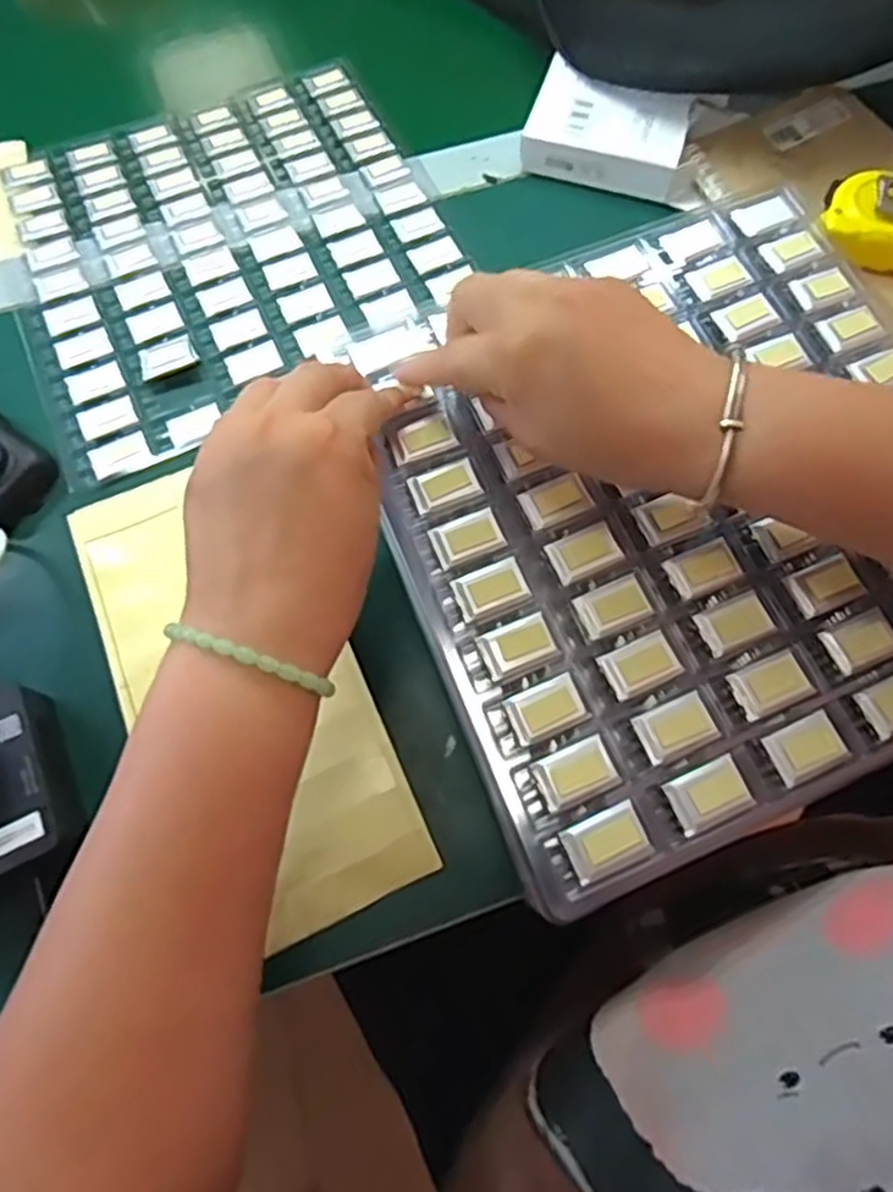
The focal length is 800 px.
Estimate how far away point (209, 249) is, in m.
0.494
